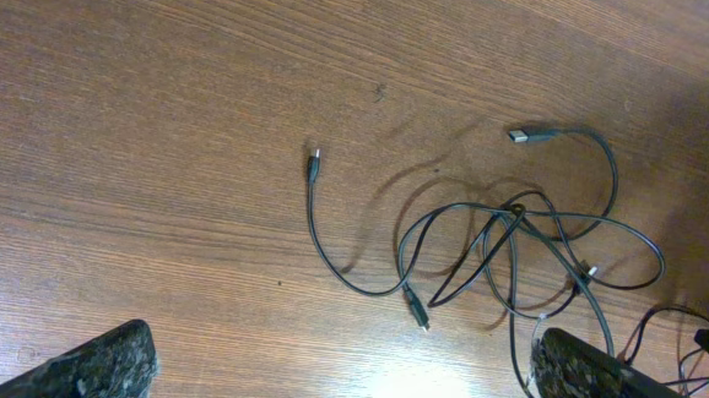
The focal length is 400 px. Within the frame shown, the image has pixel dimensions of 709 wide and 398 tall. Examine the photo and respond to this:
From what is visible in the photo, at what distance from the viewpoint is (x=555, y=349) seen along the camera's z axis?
8.9 cm

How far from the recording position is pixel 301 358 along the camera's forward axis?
336 millimetres

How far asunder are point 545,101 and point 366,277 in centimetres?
23.9

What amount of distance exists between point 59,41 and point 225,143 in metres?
0.129

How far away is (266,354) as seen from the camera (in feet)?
1.078

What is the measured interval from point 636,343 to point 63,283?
21.78 inches

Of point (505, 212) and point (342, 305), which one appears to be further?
point (505, 212)

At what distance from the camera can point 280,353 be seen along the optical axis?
13.04 inches

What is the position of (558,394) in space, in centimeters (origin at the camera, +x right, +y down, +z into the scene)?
(4.5, 4.4, 8.7)

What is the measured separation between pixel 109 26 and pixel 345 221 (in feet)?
0.739

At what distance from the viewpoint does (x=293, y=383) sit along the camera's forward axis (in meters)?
0.336

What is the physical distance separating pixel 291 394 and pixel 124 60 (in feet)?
0.965

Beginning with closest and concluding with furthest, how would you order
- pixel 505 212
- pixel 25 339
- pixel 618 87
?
pixel 25 339
pixel 505 212
pixel 618 87

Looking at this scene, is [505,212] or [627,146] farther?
[627,146]

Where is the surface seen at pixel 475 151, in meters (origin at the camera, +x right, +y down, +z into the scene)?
(0.110, -0.044, 0.365)

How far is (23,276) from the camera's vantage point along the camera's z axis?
279 millimetres

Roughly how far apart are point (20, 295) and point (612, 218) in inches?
20.74

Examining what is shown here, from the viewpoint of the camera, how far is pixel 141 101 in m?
0.291

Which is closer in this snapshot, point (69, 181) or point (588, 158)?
point (69, 181)

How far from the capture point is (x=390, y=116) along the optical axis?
13.46 inches

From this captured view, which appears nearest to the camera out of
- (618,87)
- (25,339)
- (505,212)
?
(25,339)

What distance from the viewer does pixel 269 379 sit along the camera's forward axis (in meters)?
0.330

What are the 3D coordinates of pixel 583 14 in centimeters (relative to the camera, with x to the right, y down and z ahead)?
(22.2, -18.0, 38.5)
